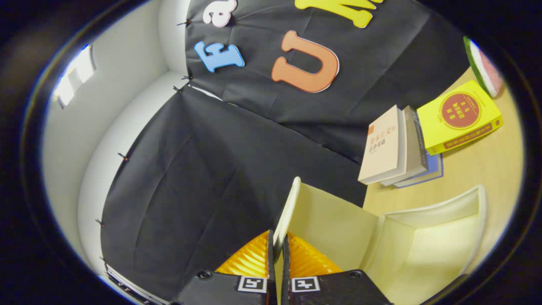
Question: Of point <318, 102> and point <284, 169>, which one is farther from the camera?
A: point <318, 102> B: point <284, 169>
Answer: B

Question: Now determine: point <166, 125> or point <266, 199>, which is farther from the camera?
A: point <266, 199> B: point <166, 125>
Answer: B

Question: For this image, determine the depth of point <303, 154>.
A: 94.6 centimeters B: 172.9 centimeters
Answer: A

